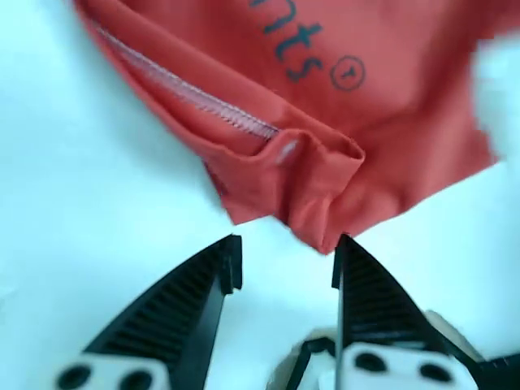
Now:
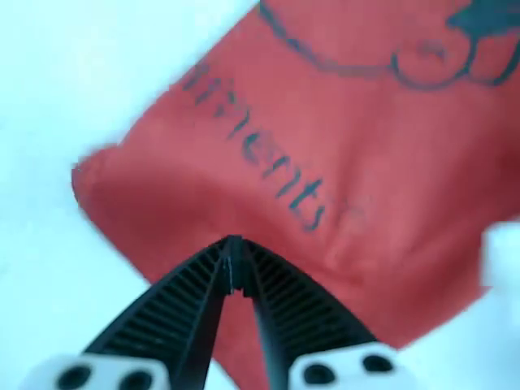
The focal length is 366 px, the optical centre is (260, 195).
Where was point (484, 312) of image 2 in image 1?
[512, 164]
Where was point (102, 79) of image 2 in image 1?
out of view
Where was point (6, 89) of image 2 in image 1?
out of view
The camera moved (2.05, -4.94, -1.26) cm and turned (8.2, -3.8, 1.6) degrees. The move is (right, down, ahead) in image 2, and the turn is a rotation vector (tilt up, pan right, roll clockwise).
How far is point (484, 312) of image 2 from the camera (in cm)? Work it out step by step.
Same point in image 1: (512, 164)
Lens distortion: small
With the camera's turn undone = (512, 164) rotated by (-8.2, 3.8, -1.6) degrees = (548, 209)
Shift in y = 209 - 312 = -103 px
Pixels from centre = 209 - 195 = 14 px
Depth = (focal length * move down - pixels from centre * move ahead) / shift = (366 * (-4.94) - 14 * (-1.26)) / (-103) = (-1808.04 - (-17.64)) / (-103) = -1790.4 / (-103) = 17.4 cm
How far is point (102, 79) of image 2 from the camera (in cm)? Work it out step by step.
Same point in image 1: out of view, so can't triangulate
Depth ≈ 14.9 cm
